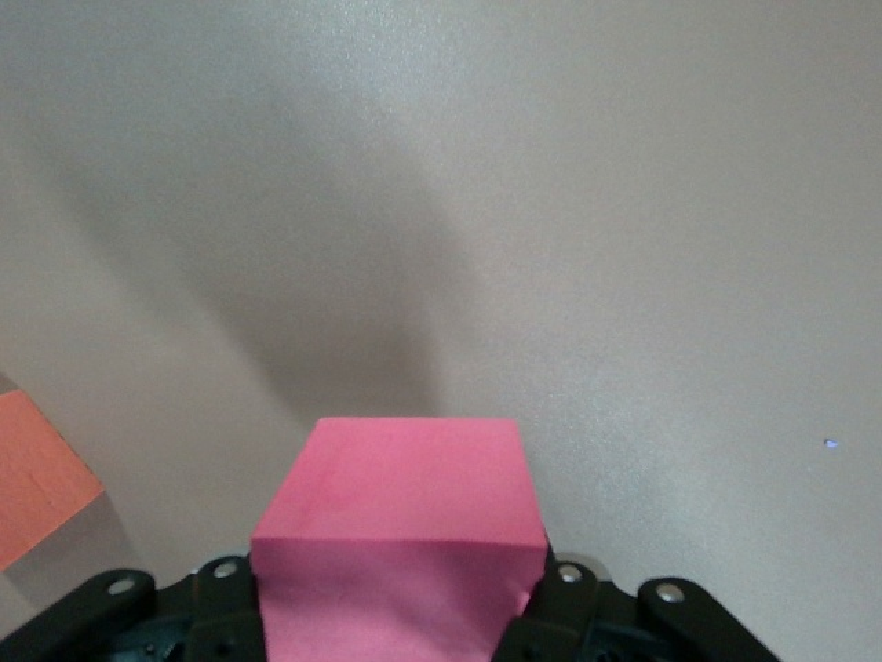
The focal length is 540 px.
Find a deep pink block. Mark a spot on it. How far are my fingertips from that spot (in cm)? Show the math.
Where the fingertips would meet: at (411, 539), depth ≈ 16.4 cm
Deep pink block: at (400, 545), depth ≈ 11.1 cm
Forward = object depth − fingertip depth = 11.1 − 16.4 = -5.3 cm
Right of the fingertips ≈ 0.1 cm
Down from the fingertips ≈ -1.9 cm
Total distance = √(forward² + right² + down²) = √((-5.3)² + 0.1² + (-1.9)²) = 5.6 cm
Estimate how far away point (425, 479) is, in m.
0.134
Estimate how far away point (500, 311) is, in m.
0.229
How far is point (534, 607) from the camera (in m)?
0.102
